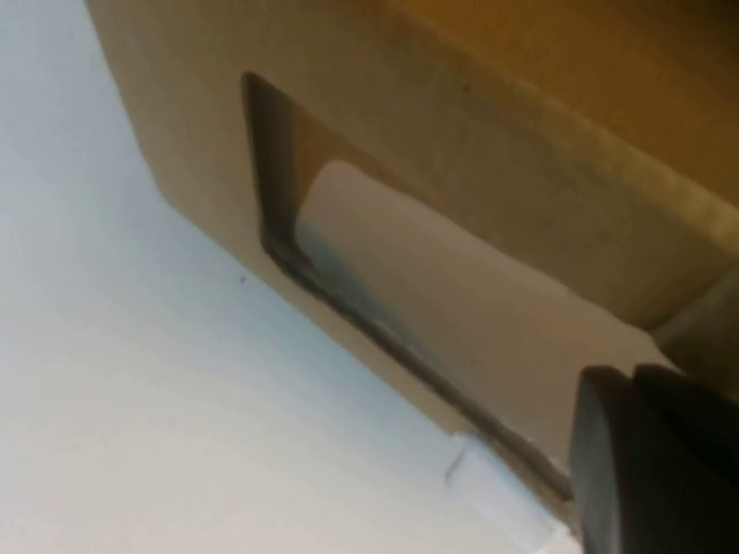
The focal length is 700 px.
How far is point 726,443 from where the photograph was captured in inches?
3.46

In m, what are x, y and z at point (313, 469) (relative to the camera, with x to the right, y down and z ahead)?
(-0.024, 0.094, 0.357)

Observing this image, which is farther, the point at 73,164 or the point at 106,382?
the point at 73,164

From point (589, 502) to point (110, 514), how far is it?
0.287 m

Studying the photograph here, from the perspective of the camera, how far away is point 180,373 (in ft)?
1.228

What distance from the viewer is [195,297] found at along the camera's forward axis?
395 mm

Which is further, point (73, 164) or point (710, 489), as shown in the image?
point (73, 164)

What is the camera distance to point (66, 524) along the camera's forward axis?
13.16 inches

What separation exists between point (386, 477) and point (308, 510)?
0.139ft

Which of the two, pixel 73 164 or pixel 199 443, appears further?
pixel 73 164

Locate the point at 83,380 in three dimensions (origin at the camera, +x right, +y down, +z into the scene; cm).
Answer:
(-14.5, 5.0, 36.8)

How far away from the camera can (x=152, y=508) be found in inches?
13.42

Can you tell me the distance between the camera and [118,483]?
1.132 ft

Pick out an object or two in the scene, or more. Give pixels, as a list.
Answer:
- window [381, 266]

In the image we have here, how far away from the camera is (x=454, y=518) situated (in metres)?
0.351

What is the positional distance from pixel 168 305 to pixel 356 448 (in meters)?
0.132

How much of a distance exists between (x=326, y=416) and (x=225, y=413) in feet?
0.172

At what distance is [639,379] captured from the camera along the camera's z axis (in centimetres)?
10.8
